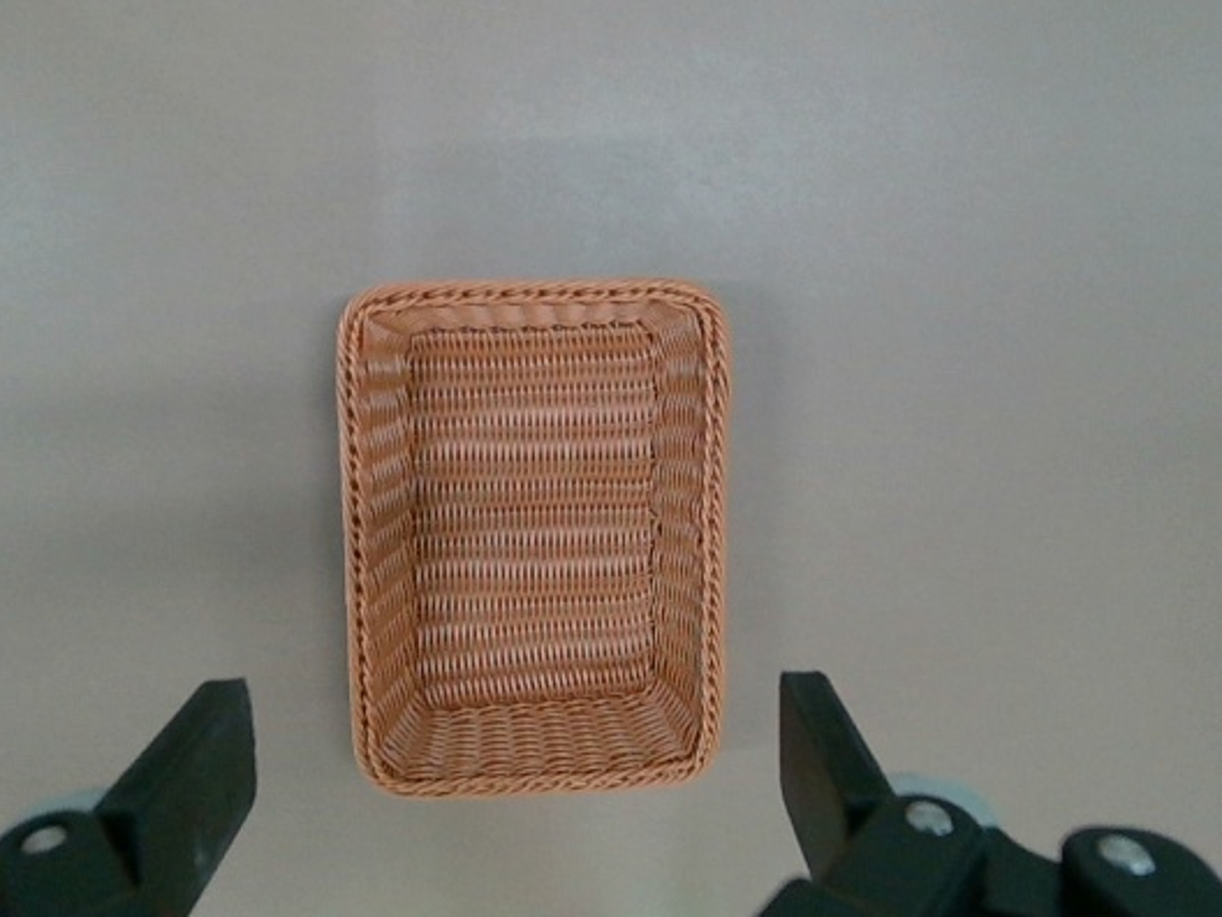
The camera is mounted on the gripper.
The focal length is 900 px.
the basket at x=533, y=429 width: 239 mm.
